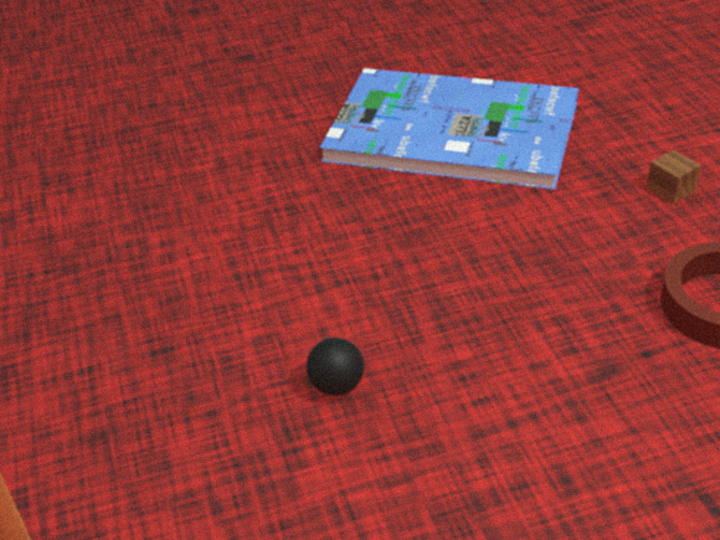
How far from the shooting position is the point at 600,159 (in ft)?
3.156

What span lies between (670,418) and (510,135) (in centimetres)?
35.1

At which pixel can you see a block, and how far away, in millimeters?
(673, 176), 888 millimeters

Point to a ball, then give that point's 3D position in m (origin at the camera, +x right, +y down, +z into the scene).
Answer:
(334, 366), at (-0.018, 0.069, 0.725)

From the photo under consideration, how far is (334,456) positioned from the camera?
71.0 centimetres

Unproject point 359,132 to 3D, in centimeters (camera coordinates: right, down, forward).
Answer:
(-0.1, -13.4, 99.2)

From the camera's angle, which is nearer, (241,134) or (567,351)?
(567,351)

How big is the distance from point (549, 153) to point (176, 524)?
488 millimetres

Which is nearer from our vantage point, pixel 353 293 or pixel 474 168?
pixel 353 293

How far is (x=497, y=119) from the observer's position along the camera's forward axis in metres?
0.994

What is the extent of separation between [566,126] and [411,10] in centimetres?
32.2

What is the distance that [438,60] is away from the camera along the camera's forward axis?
3.682 ft

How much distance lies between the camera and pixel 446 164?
949 mm

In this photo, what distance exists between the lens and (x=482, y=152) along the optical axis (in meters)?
0.954

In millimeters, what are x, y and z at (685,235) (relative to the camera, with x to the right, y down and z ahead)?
(277, -29, 870)

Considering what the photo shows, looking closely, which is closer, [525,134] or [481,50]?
[525,134]

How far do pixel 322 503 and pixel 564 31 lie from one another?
2.246 ft

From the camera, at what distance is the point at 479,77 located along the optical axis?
1089mm

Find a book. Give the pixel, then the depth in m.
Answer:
(453,128), 0.987 m

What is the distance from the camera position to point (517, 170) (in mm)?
929
